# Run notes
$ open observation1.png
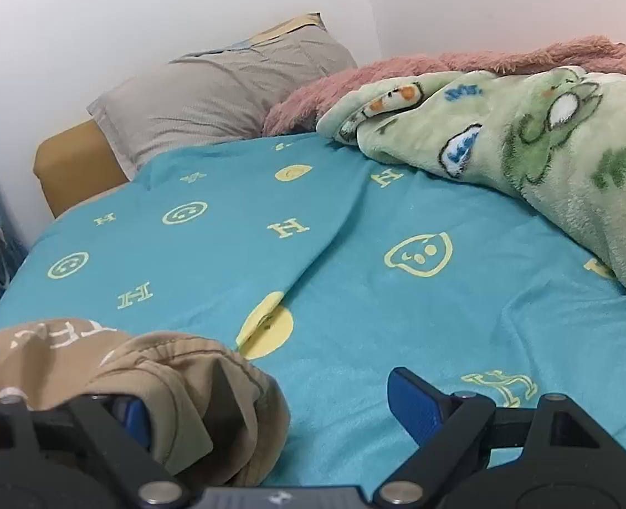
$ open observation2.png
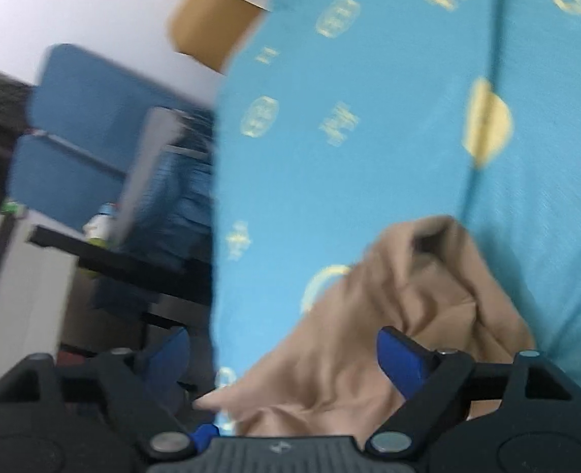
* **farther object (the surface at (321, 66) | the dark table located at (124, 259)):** the dark table located at (124, 259)
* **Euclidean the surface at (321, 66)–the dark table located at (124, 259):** 602 mm
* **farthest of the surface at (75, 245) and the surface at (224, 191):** the surface at (75, 245)
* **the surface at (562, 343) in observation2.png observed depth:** 152 mm
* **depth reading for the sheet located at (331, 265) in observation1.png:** 404 mm
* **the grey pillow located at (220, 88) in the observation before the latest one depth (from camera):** 908 mm
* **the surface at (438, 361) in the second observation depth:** 92 mm
